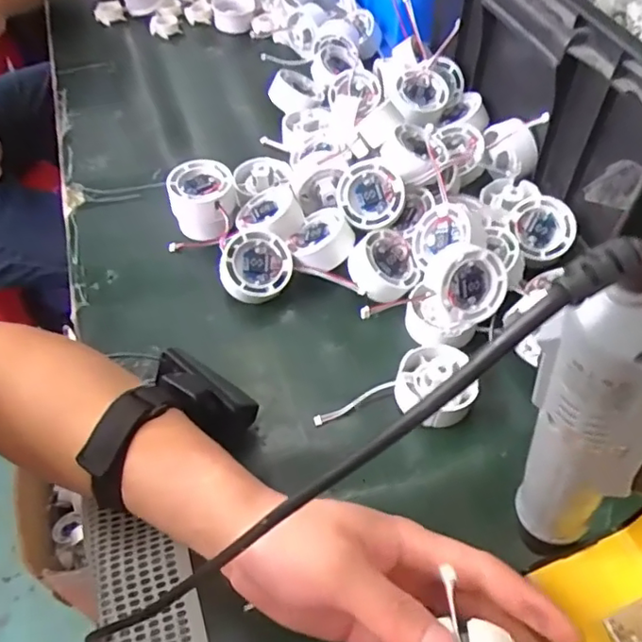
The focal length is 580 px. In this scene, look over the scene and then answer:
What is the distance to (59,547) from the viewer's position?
915mm

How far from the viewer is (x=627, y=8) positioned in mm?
606

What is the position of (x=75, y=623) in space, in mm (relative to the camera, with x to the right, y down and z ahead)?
(-417, 513, 991)

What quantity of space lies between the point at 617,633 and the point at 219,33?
0.739 m

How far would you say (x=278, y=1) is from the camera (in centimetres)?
69.5

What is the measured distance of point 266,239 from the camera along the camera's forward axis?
1.502 ft

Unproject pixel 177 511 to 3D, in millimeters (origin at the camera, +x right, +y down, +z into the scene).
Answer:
(-74, 98, 301)

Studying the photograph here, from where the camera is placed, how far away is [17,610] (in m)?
1.008

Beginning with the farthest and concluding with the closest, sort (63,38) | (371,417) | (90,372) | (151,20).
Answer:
(63,38)
(151,20)
(371,417)
(90,372)

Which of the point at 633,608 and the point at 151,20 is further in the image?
the point at 151,20

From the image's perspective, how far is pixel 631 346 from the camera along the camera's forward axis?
0.505ft

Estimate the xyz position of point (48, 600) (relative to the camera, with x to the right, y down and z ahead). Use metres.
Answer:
(-0.470, 0.483, 1.010)

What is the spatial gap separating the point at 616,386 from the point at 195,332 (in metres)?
0.337

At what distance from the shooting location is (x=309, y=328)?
1.501 feet

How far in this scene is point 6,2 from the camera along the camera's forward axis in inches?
29.33

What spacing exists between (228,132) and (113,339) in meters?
0.483

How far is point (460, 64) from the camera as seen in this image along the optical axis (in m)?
0.584

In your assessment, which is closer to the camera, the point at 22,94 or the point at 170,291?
the point at 170,291

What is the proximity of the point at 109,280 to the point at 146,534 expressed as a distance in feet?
0.741

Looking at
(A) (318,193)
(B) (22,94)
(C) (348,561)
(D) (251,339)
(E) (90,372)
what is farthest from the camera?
(B) (22,94)

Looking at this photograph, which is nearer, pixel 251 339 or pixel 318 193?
pixel 251 339

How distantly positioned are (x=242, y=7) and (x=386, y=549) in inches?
27.84

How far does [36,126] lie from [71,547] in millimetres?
694
